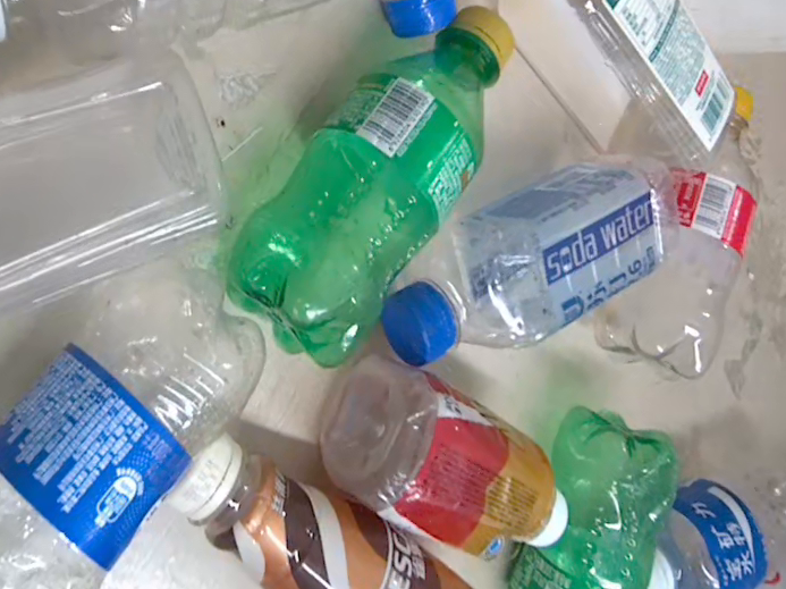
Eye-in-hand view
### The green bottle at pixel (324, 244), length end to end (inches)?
6.2 inches

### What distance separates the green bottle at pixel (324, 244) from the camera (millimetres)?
279 millimetres

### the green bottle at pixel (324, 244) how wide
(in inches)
2.3 inches

